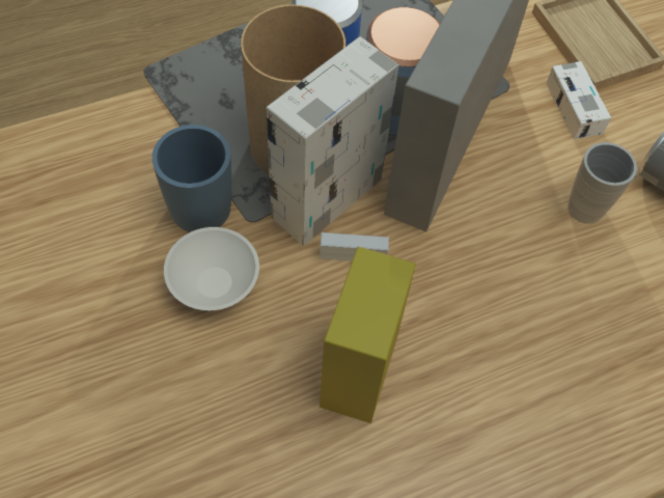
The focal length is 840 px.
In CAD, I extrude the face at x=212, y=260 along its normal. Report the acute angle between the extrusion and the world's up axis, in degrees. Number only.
44
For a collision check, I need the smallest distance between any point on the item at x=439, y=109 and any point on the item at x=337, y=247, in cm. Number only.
3.4
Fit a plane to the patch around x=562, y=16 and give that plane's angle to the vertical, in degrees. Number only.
90
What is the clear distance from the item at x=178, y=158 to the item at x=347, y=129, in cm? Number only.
3.5
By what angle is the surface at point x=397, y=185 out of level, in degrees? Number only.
90
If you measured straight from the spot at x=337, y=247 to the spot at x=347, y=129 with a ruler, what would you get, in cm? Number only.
12.2
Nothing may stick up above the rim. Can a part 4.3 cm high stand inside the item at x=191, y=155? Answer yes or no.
Yes
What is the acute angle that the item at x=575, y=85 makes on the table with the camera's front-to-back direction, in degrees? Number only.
18
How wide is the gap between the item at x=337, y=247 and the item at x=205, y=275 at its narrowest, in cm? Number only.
5.8
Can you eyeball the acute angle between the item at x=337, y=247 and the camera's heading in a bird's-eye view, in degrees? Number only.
90
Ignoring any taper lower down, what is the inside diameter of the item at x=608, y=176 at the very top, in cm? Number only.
4.3
